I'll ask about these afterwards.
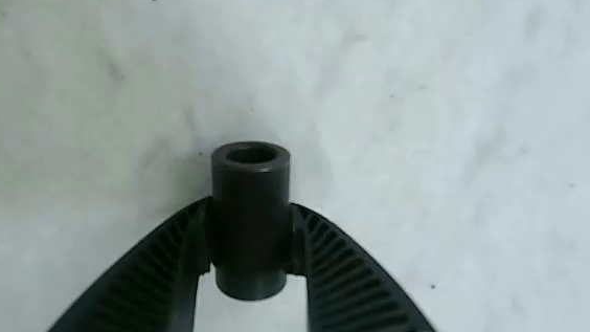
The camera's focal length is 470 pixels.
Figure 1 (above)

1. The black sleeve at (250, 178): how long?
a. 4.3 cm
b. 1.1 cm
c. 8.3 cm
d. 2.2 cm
a
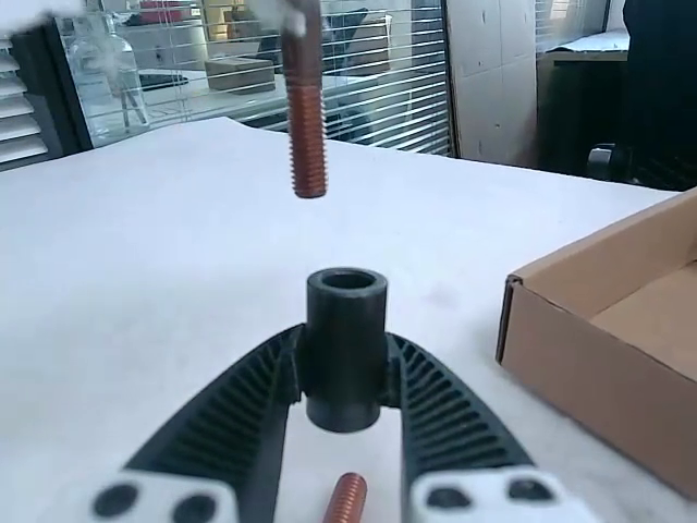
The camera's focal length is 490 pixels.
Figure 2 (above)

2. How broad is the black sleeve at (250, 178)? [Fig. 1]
2.1 cm
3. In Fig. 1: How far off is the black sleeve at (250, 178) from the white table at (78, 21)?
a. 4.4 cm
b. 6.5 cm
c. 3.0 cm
b
